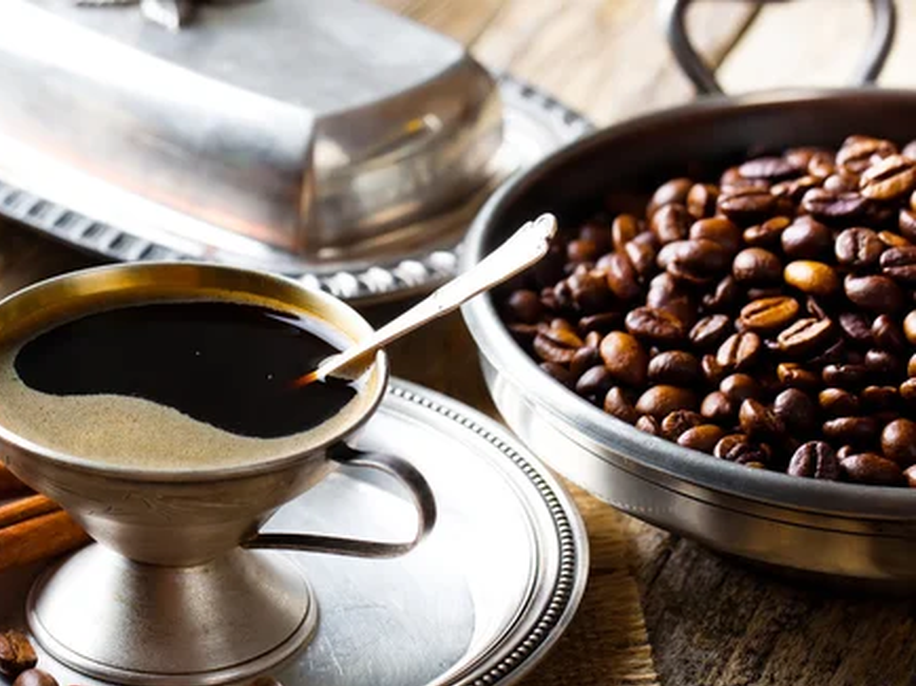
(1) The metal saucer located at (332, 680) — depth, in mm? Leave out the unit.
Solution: 453
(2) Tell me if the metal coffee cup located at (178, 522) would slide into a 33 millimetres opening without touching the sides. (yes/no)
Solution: No.
